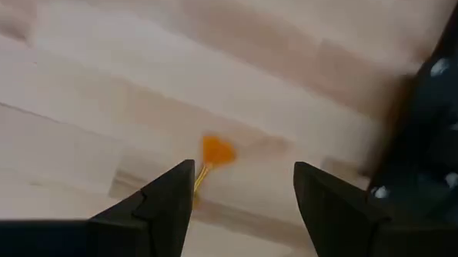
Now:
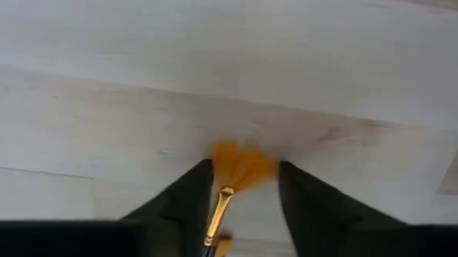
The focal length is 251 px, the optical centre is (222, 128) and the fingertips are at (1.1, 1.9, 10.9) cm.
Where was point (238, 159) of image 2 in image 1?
[219, 147]
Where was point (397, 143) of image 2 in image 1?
[295, 153]
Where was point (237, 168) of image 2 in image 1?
[217, 153]
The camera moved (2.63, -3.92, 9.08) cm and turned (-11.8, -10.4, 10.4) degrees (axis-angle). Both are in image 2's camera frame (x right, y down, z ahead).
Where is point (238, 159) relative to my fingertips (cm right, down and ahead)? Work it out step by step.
Match in image 1: (219, 147)
Lens distortion: small
Corrected for the turn = (219, 147) rotated by (11.8, 10.4, -10.4) degrees = (264, 91)
Disparity in y = 91 - 159 = -68 px
Pixels from centre = 91 - 128 = -37 px
Depth = (focal length × move down - pixels from centre × move ahead) / disparity = (251 × (-3.92) - (-37) × 9.08) / (-68) = (-983.92 - (-335.96)) / (-68) = -647.96 / (-68) = 9.5 cm
Right of the camera = (x - centre x) × depth / focal length = (238 - 222) × 9.5 / 251 = 0.6 cm
Down from the camera = (y - centre y) × depth / focal length = (159 - 128) × 9.5 / 251 = 1.2 cm
From the fingertips = (right, down, depth) - fingertips = (0.6, 1.2, 9.5) - (1.1, 1.9, 10.9) = (-0.5, -0.7, -1.4) cm
Would the fingertips close on that exact spot? maybe
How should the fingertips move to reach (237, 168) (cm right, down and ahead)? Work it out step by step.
Match in image 1: (217, 153)
Lens distortion: small
Corrected for the turn = (217, 153) rotated by (11.8, 10.4, -10.4) degrees = (263, 98)
Disparity in y = 98 - 168 = -70 px
Pixels from centre = 98 - 128 = -30 px
Depth = (focal length × move down - pixels from centre × move ahead) / disparity = (251 × (-3.92) - (-30) × 9.08) / (-70) = (-983.92 - (-272.4)) / (-70) = -711.52 / (-70) = 10.2 cm
Right of the camera = (x - centre x) × depth / focal length = (237 - 222) × 10.2 / 251 = 0.6 cm
Down from the camera = (y - centre y) × depth / focal length = (168 - 128) × 10.2 / 251 = 1.6 cm
From the fingertips = (right, down, depth) - fingertips = (0.6, 1.6, 10.2) - (1.1, 1.9, 10.9) = (-0.5, -0.3, -0.7) cm
Would the fingertips close on that exact spot? yes
